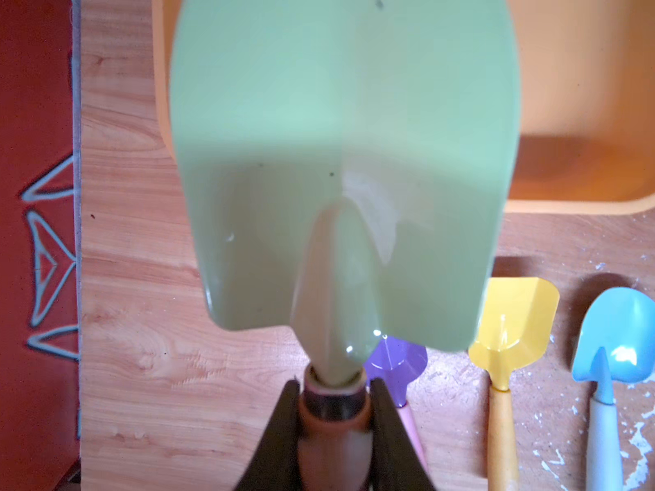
Which is farther away in this picture, the surface at x=441, y=70 or the surface at x=287, y=415? the surface at x=287, y=415
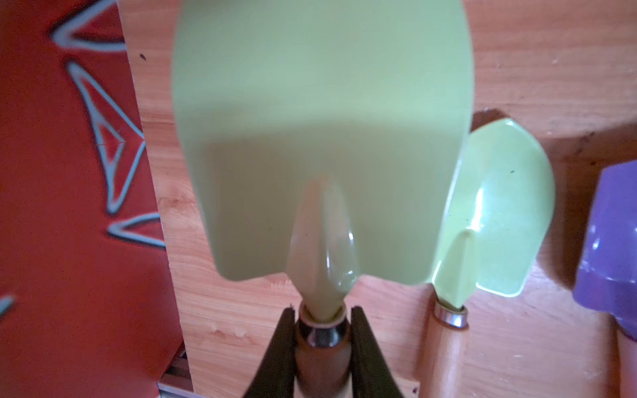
Which is farther away in this picture, the surface at x=434, y=338 or the surface at x=185, y=325? the surface at x=185, y=325
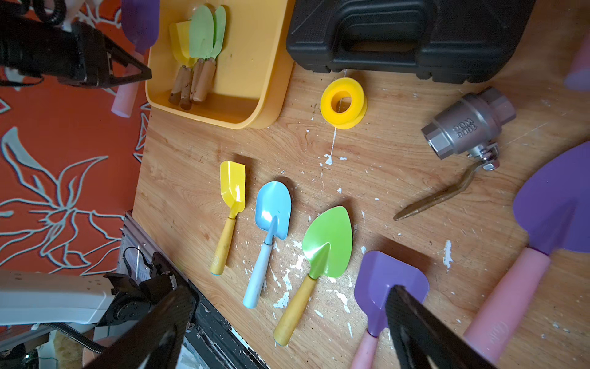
Which is farther away in this picture, the metal valve located at x=466, y=124 or the surface at x=90, y=174? the surface at x=90, y=174
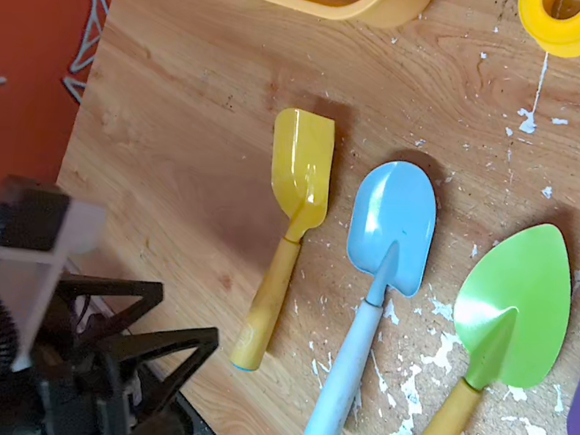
Which is farther away in this picture, the yellow shovel located at x=300, y=180 or the surface at x=257, y=56? the surface at x=257, y=56
